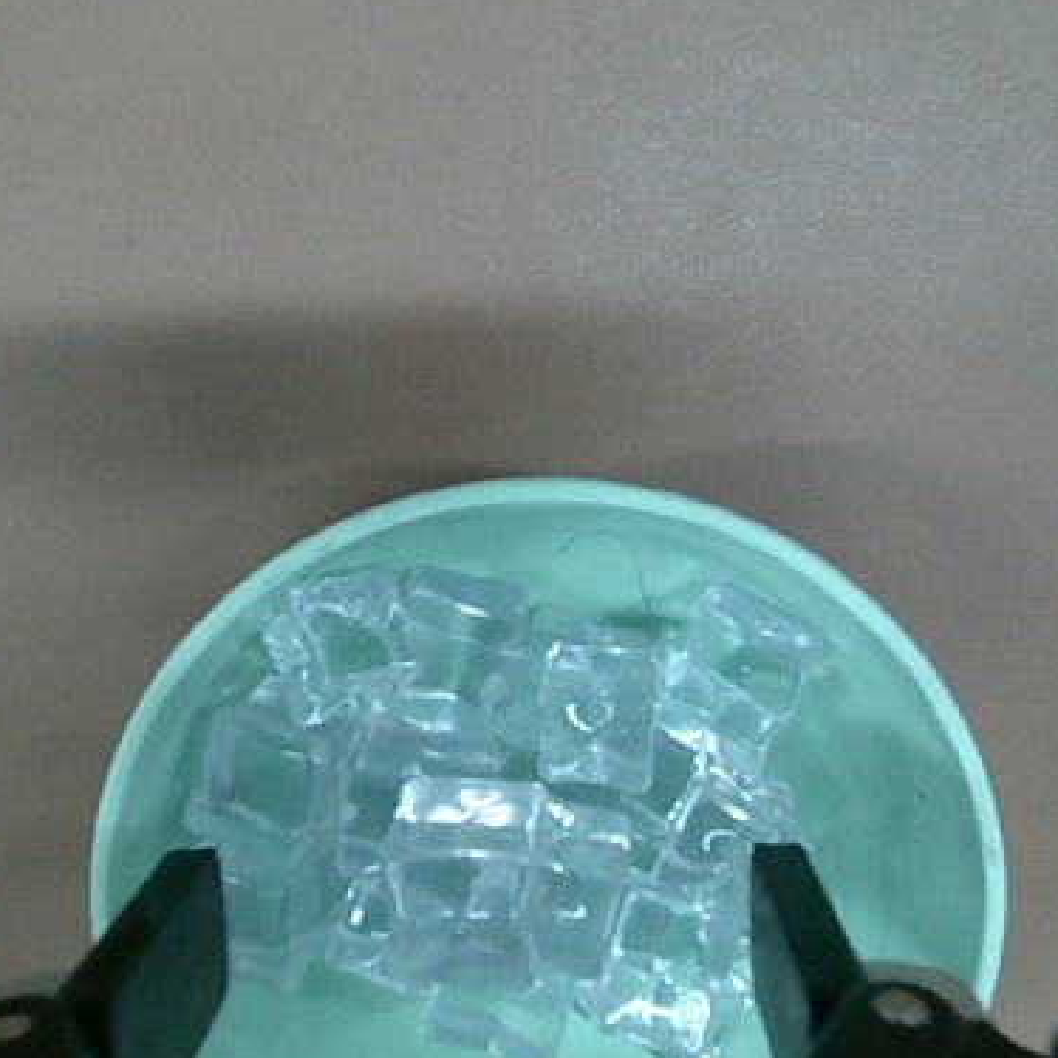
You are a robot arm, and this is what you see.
### Would the ice cube at (x=264, y=793) go between two walls 1.1 cm apart? Write 1 for yes and 0 for no.
0

